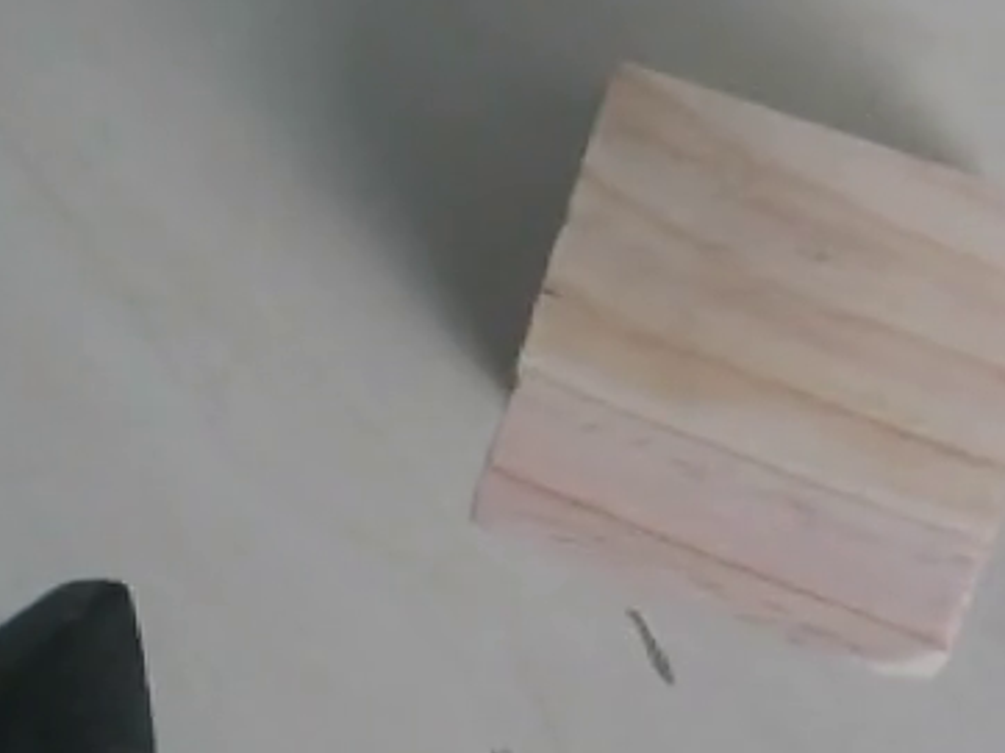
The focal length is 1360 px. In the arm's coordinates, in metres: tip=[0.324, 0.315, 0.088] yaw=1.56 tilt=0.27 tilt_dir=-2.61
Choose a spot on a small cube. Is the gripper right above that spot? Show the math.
Small cube: pixel (798, 326)
Where the gripper would land: (668, 514)
Offset right in the image ≈ 0.015 m
Offset up in the image ≈ 0.023 m
Image right, in the arm's axes = (cos(yaw), sin(yaw)) = (cos(1.56), sin(1.56)) = (0.011, 1.000)
Image up, in the arm's axes = (-sin(yaw), cos(yaw)) = (-1.000, 0.011)
Move = offset right · image right + offset up · image up = 0.015 · (0.011, 1.000) + 0.023 · (-1.000, 0.011) = (-0.023, 0.015) m
Goal = tip + move = (0.324, 0.315) + (-0.023, 0.015) = (0.301, 0.330) m
Distance to move = √((-0.023)² + 0.015²) = 0.027 m
Lined up (within 0.02 m)? 0.027 ≥ 0.02, so no
